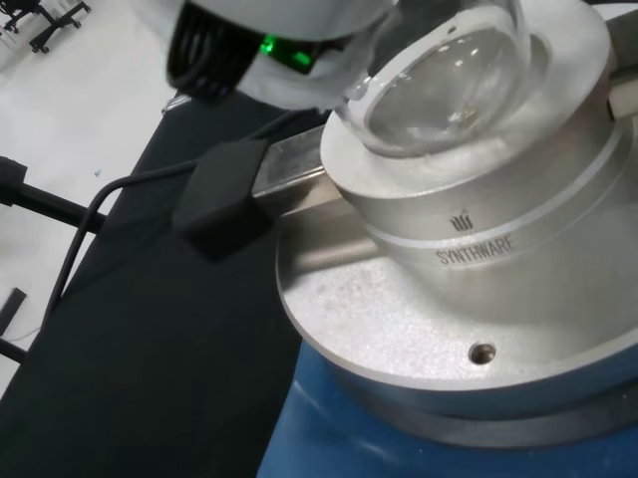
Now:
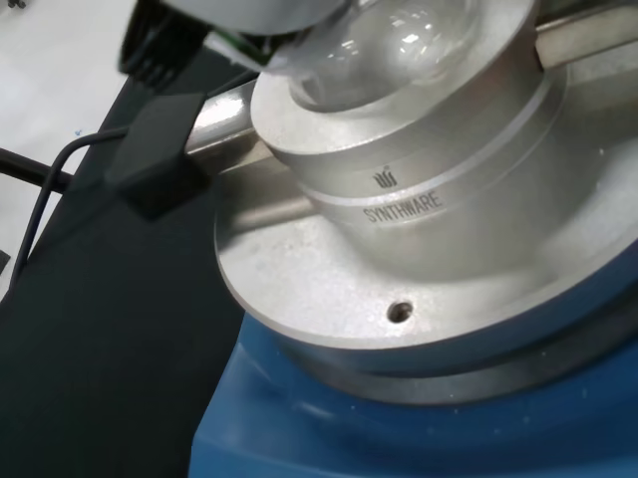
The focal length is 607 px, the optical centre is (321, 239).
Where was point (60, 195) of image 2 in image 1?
[94, 235]
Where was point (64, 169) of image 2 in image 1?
[99, 210]
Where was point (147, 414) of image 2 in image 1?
[188, 455]
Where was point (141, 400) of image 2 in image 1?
[181, 441]
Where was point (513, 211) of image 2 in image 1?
[591, 255]
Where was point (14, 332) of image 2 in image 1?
[49, 370]
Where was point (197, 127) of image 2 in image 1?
[262, 173]
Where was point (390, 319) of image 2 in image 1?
[472, 360]
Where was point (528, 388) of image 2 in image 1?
[607, 432]
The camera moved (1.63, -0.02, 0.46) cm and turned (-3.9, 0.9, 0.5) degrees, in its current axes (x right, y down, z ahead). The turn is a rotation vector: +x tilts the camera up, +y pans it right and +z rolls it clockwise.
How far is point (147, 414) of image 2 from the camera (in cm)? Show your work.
Match in image 1: (188, 455)
Lens distortion: small
Corrected for the turn = (188, 455) rotated by (3.9, -0.9, -0.5) degrees = (183, 411)
Parallax in x = 183 - 147 = 36 px
Pixels from centre = 183 - 321 = -138 px
Depth = (focal length · move right - pixels from centre · move ahead) / parallax = (607 · 1.63 - (-138) · 0.46) / 36 = (989.41 - (-63.48)) / 36 = 1052.89 / 36 = 29.2 cm
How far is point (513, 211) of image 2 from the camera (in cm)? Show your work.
Match in image 1: (591, 255)
Lens distortion: small
Corrected for the turn = (591, 255) rotated by (3.9, -0.9, -0.5) degrees = (580, 211)
Parallax in x = 580 - 513 = 67 px
Pixels from centre = 580 - 321 = 259 px
Depth = (focal length · move right - pixels from centre · move ahead) / parallax = (607 · 1.63 - 259 · 0.46) / 67 = (989.41 - 119.14) / 67 = 870.27 / 67 = 13.0 cm
